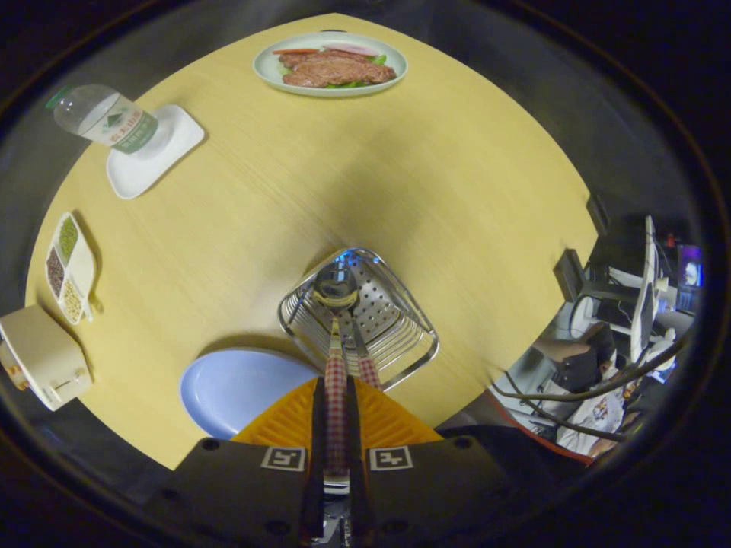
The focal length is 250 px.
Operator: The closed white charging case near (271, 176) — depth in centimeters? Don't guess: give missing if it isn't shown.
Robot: missing
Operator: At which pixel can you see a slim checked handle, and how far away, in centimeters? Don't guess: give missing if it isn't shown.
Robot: (335, 415), 9.6 centimeters
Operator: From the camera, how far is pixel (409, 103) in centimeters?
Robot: The depth is 24.4 centimeters.
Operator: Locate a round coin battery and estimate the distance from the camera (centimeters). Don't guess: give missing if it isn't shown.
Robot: missing
